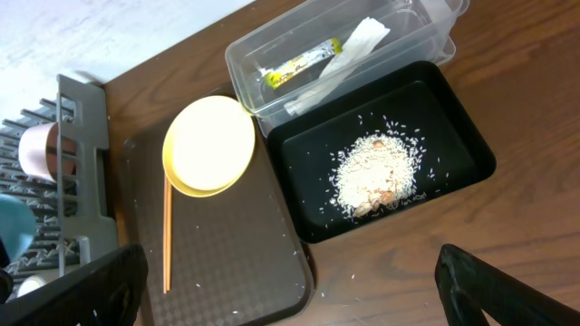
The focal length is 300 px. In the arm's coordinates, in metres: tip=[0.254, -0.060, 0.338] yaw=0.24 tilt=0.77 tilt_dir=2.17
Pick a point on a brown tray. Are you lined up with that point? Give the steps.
Brown tray: at (242, 282)
Where the gripper would land if it went straight down: (367, 253)
Gap right in the image ≈ -0.191 m
Gap up in the image ≈ -0.045 m
Image right, in the arm's axes = (cos(yaw), sin(yaw)) = (cos(0.24), sin(0.24)) = (0.971, 0.238)
Image up, in the arm's axes = (-sin(yaw), cos(yaw)) = (-0.238, 0.971)
Move = gap right * image right + gap up * image up = -0.191 * (0.971, 0.238) + (-0.045) * (-0.238, 0.971) = (-0.175, -0.089) m
Target = tip + move = (0.254, -0.060) + (-0.175, -0.089) = (0.079, -0.149) m
Length of the move = sqrt((-0.175)^2 + (-0.089)^2) = 0.196 m
Lined up (within 0.02 m)? 0.196 >= 0.02, so no
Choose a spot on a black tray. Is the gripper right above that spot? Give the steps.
Black tray: at (410, 96)
Where the gripper would land if it went straight down: (367, 253)
Gap right in the image ≈ 0.078 m
Gap up in the image ≈ 0.229 m
Image right, in the arm's axes = (cos(yaw), sin(yaw)) = (cos(0.24), sin(0.24)) = (0.971, 0.238)
Image up, in the arm's axes = (-sin(yaw), cos(yaw)) = (-0.238, 0.971)
Move = gap right * image right + gap up * image up = 0.078 * (0.971, 0.238) + 0.229 * (-0.238, 0.971) = (0.021, 0.241) m
Target = tip + move = (0.254, -0.060) + (0.021, 0.241) = (0.275, 0.181) m
Length of the move = sqrt(0.021^2 + 0.241^2) = 0.242 m
Lined up (within 0.02 m)? 0.242 >= 0.02, so no
